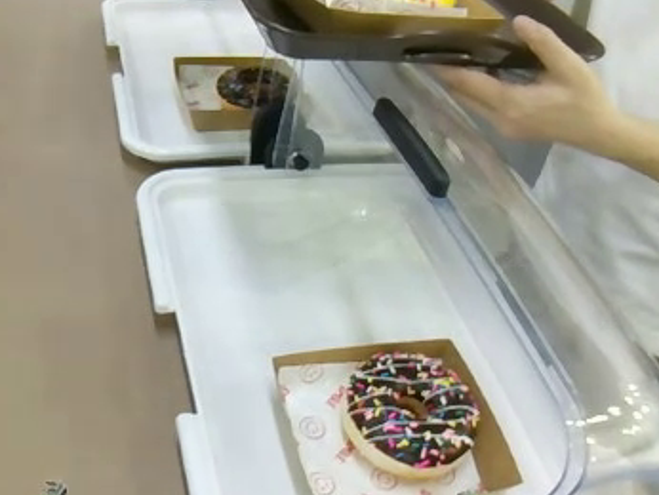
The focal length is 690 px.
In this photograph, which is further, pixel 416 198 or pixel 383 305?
pixel 416 198

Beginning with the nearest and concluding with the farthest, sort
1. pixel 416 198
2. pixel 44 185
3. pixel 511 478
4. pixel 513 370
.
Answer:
pixel 511 478 → pixel 513 370 → pixel 44 185 → pixel 416 198

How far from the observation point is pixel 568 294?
341 mm

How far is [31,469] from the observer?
40.1 cm

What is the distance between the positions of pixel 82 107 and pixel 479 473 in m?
0.582

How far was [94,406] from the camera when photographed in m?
0.449

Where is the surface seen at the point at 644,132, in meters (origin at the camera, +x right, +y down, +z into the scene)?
(0.251, -0.094, 0.506)

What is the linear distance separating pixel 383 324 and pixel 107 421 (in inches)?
9.02

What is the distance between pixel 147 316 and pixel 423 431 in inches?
9.10

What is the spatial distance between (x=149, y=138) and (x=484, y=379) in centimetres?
41.4

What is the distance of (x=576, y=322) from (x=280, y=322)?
0.863 feet

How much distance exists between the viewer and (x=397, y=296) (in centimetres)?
57.9

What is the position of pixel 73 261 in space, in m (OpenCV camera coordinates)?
(-0.215, 0.010, 0.555)

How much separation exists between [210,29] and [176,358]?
0.601 metres

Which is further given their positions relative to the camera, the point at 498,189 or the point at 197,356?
the point at 197,356

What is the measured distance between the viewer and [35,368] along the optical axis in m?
0.464

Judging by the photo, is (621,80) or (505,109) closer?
(505,109)

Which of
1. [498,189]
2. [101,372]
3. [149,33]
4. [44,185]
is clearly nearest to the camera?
[498,189]

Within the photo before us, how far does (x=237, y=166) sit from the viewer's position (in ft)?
2.283

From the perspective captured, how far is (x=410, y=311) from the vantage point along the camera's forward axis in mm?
569

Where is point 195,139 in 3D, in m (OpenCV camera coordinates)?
(-0.137, -0.113, 0.706)

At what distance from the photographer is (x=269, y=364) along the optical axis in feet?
1.644

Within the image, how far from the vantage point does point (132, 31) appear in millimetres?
909
